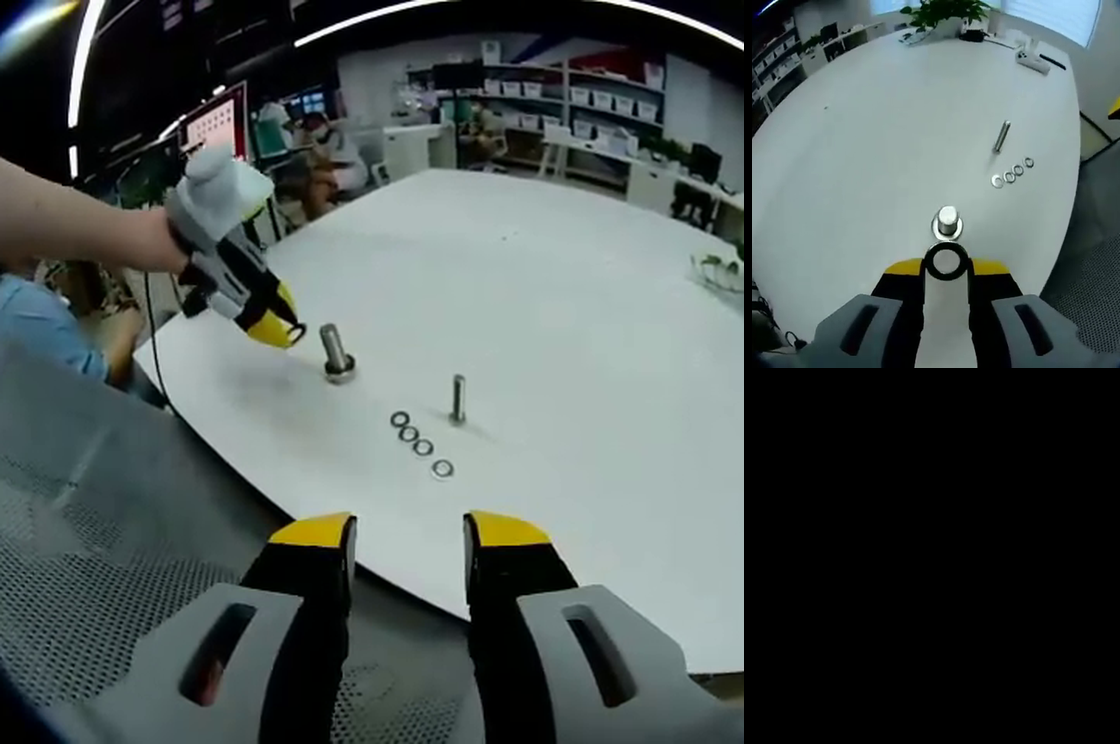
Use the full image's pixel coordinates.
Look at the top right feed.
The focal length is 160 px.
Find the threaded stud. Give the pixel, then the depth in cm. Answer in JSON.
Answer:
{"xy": [947, 221], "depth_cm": 13.5}

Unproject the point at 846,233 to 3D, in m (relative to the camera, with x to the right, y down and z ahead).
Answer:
(-0.128, 0.069, 0.199)

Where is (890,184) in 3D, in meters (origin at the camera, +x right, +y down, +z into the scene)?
(-0.065, 0.000, 0.227)

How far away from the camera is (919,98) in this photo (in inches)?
12.20

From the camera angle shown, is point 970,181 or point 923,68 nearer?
point 970,181

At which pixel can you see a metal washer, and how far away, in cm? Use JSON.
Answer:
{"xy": [946, 261], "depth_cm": 18.0}

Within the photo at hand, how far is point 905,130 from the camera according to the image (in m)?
0.271

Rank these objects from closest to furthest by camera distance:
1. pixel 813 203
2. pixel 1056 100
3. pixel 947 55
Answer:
pixel 813 203, pixel 1056 100, pixel 947 55

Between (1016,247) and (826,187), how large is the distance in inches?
11.96

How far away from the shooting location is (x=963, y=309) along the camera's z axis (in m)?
0.152

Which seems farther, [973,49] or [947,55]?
[973,49]

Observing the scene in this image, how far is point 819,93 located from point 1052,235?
742mm

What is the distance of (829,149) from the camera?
266mm

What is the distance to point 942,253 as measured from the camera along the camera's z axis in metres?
0.184

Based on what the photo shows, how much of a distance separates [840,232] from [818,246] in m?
0.053

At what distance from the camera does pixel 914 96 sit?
316 mm

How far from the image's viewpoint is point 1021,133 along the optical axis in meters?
0.260

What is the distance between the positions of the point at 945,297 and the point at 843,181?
0.226 metres

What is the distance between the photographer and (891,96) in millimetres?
322
